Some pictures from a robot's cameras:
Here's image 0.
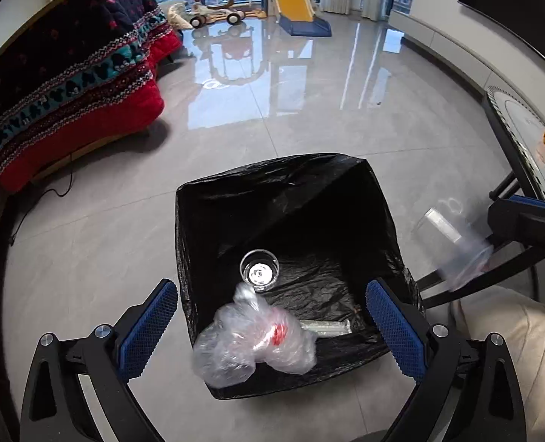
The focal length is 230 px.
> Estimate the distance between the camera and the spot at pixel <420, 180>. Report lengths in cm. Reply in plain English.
Approximately 66.1 cm.
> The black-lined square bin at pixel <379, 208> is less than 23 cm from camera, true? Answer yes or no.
no
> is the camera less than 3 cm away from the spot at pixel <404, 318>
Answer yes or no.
no
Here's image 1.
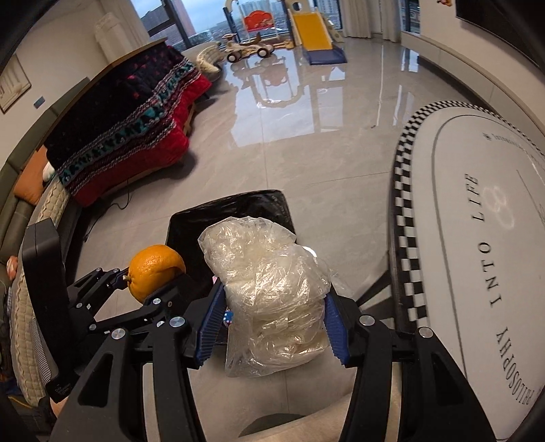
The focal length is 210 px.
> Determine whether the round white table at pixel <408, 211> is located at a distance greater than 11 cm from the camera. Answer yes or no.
yes
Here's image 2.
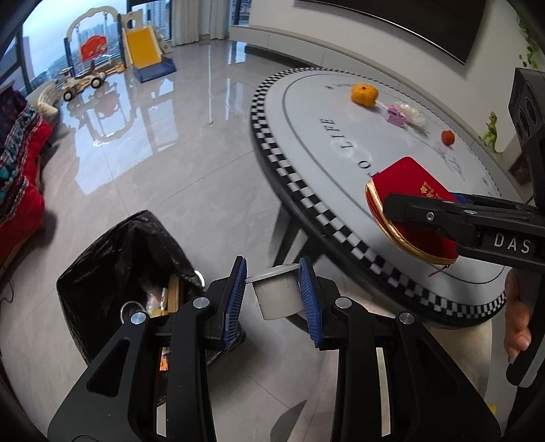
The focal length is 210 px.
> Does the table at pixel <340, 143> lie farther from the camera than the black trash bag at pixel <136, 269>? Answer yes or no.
no
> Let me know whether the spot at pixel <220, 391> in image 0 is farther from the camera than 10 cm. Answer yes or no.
yes
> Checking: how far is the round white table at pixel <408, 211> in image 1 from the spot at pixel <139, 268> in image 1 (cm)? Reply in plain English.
My estimate is 27.4 cm.
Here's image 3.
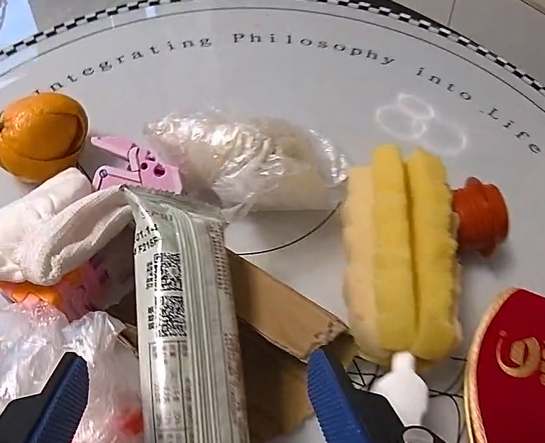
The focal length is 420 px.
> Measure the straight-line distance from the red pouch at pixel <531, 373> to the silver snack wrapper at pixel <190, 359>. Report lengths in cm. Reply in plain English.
The distance is about 14.5 cm.
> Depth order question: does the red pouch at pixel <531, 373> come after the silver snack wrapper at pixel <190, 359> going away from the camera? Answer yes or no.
yes
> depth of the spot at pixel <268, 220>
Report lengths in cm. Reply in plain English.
23.0 cm or so.
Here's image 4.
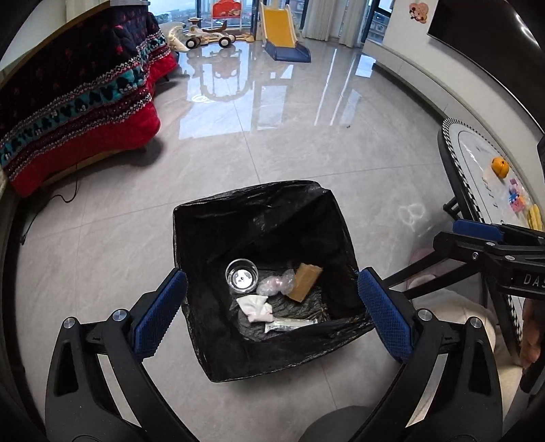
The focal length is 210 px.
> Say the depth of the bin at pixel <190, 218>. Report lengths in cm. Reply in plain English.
Roughly 40.7 cm.
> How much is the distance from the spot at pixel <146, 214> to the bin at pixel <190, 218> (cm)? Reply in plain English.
Estimated: 32.0 cm.
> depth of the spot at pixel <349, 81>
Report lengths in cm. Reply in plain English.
139.4 cm or so.
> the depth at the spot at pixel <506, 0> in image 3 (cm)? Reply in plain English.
Around 82.0 cm.
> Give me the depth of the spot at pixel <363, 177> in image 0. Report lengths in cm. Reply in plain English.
It's about 32.8 cm away.
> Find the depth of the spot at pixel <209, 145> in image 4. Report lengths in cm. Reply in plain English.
That's 79.3 cm.
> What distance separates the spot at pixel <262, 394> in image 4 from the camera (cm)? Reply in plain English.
About 38.6 cm.
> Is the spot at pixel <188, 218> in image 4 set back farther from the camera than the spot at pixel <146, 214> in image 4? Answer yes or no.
no
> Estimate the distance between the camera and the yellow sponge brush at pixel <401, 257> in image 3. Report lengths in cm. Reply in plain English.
It's about 16.1 cm away.
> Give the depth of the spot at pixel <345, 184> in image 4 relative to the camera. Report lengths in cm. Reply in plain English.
Roughly 75.9 cm.
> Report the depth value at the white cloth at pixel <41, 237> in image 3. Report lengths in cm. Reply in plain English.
Depth: 14.0 cm.
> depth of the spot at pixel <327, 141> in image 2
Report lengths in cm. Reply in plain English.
About 28.2 cm from the camera.
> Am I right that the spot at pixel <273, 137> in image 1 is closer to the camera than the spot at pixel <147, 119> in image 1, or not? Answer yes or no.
no
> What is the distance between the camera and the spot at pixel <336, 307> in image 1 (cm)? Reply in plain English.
Close to 8.5 cm.
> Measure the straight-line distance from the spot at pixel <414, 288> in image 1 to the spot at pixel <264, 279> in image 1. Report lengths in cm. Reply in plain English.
roughly 15.0 cm
